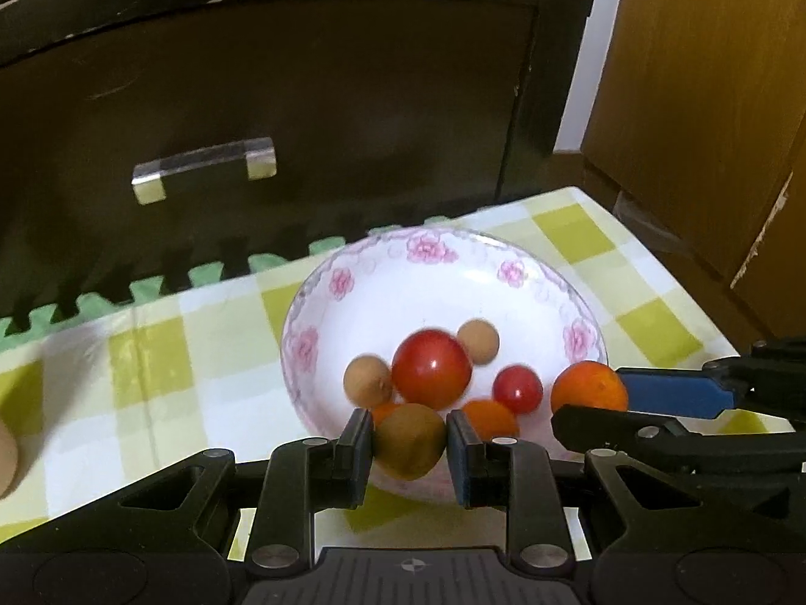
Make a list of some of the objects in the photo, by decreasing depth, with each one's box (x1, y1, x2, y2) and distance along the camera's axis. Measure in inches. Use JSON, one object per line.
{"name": "white floral plate", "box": [281, 227, 606, 502], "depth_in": 11.6}
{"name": "red ball", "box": [492, 364, 544, 415], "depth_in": 9.4}
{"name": "red ball", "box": [391, 329, 472, 410], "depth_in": 8.9}

